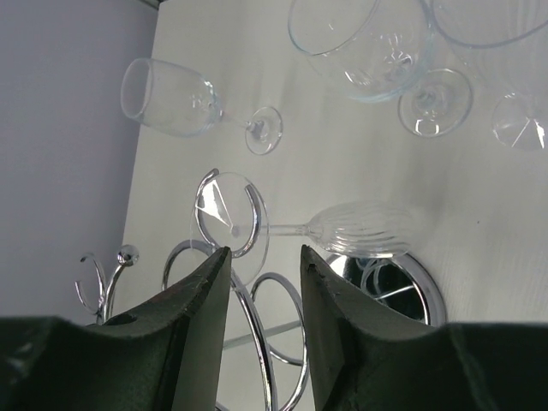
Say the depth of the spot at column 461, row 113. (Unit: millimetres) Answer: 317 millimetres
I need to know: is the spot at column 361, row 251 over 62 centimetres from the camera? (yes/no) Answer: no
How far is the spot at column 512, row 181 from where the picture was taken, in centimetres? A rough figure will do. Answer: 29 centimetres
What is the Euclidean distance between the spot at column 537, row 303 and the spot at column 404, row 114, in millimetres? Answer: 210 millimetres
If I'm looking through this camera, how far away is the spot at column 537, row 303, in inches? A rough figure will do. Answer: 11 inches
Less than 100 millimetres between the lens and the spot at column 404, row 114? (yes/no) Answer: no
